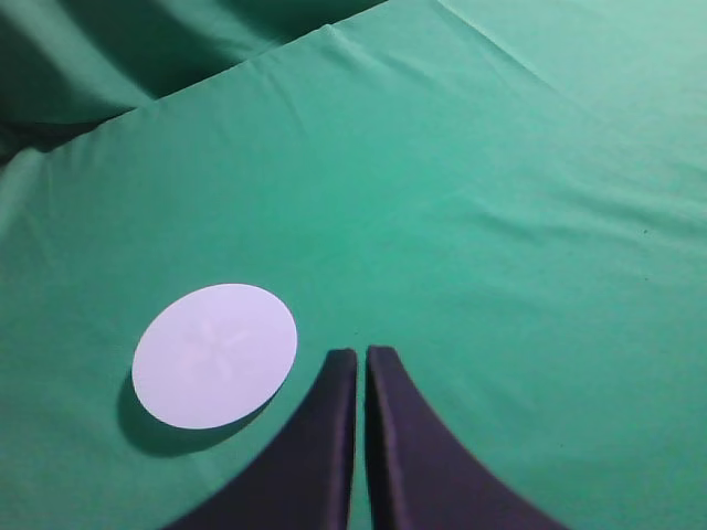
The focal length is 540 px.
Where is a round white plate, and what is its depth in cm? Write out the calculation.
Position in the image: (214, 356)
Endpoints: (137, 395), (292, 317)
Span in pixels = sqrt((292 - 137)**2 + (395 - 317)**2) = 174 px
Physical span ~ 11.7 cm
Depth = focal length * physical span / span in pixels = 540 * 11.7 / 174 = 36.3 cm
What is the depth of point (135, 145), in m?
0.62
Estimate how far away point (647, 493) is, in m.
0.28
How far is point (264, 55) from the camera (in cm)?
68.4
